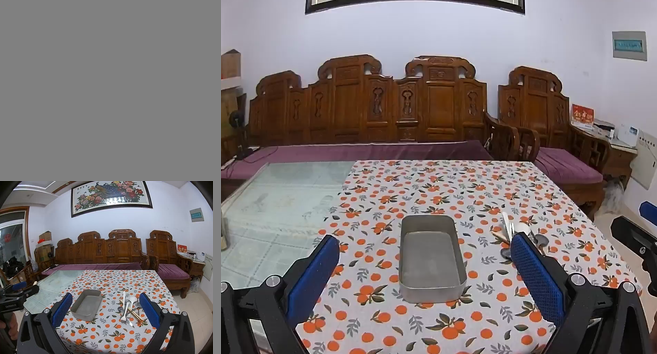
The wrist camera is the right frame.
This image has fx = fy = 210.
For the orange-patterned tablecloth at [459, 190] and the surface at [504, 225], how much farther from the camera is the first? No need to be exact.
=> 17 centimeters
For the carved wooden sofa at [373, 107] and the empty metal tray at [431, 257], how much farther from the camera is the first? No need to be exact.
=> 101 centimeters
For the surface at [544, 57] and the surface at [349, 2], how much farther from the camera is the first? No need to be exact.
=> 32 centimeters
